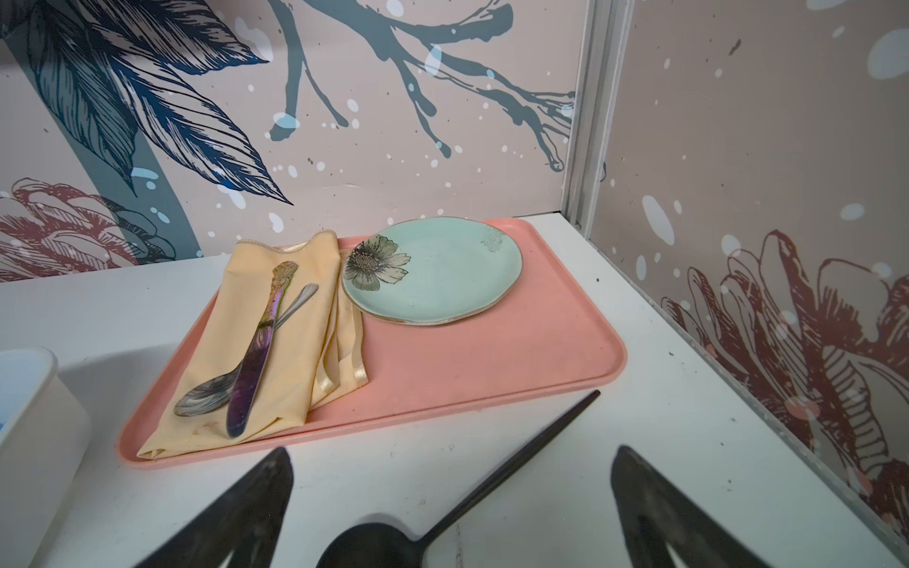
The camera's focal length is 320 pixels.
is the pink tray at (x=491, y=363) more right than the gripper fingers Yep.
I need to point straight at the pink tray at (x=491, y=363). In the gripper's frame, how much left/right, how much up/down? Right by 3.2 cm / down by 8.8 cm.
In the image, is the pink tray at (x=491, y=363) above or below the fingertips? Above.
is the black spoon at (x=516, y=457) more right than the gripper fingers Yep.
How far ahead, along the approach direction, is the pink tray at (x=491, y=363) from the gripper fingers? 14.7 cm.
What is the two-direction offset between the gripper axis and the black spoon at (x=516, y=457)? Right by 4.1 cm / down by 9.8 cm.
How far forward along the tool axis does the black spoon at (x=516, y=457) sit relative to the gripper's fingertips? 7.4 cm.
